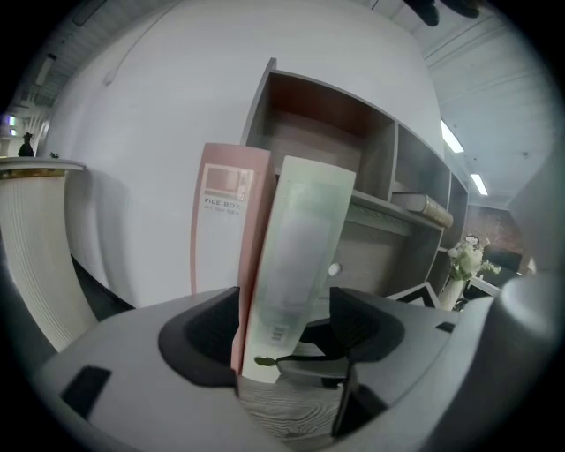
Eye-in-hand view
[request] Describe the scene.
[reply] A gripper is in front of two upright file boxes, one pink and one pale green, standing by a shelving unit against a white wall. A fluted white pedestal or table is on the left, and white flowers are on the right. Bright ceiling lights are visible in the background.
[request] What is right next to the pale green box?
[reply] A pink file box is right next to it, on its left.
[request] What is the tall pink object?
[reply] It is a file box.
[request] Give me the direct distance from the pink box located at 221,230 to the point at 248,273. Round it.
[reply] About 4 cm
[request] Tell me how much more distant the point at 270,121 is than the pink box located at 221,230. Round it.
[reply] About 20 cm
